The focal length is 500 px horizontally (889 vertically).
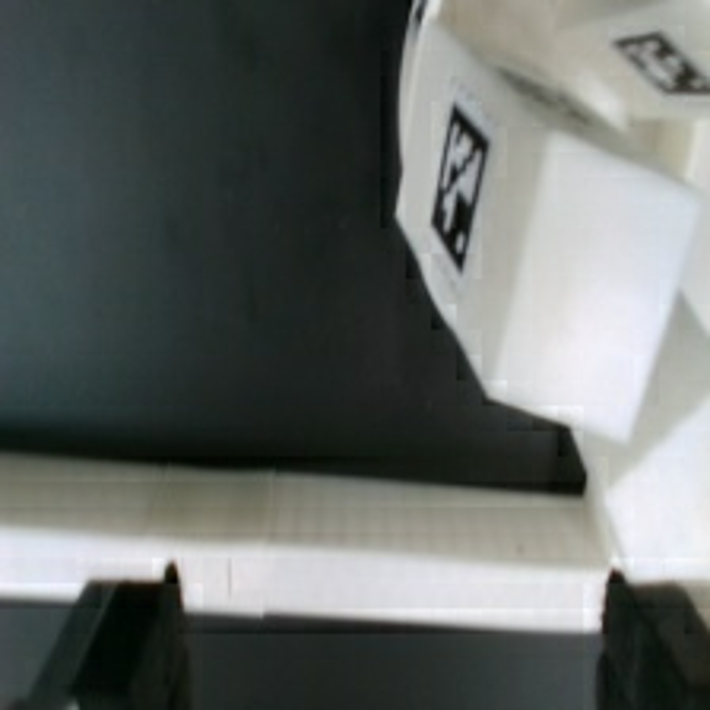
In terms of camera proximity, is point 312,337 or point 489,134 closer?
point 489,134

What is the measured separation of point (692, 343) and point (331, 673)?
201 mm

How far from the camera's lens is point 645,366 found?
4.44 inches

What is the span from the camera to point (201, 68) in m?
0.192

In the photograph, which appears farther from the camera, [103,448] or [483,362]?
[103,448]

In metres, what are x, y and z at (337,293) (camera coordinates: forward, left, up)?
(0.218, 0.010, 0.014)

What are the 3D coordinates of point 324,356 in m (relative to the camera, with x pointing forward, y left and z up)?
(0.226, 0.016, -0.002)

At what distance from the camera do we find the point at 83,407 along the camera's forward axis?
23.0cm

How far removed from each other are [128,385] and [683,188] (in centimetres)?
21.3

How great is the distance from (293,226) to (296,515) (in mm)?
73

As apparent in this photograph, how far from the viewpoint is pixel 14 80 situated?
0.192m

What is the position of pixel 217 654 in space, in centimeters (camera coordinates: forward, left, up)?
(27.0, 7.7, -9.2)

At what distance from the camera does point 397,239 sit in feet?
0.694

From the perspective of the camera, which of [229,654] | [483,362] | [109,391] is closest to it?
[483,362]

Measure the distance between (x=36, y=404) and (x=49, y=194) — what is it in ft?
0.194

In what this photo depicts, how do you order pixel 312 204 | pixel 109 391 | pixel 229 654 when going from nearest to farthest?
pixel 312 204, pixel 109 391, pixel 229 654

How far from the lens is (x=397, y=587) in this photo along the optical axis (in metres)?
0.220

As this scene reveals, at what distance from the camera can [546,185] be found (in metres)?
0.101

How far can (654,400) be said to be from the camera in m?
0.139

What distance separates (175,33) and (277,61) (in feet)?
0.124

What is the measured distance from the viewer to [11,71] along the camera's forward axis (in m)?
0.191

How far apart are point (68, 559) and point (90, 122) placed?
0.103 m
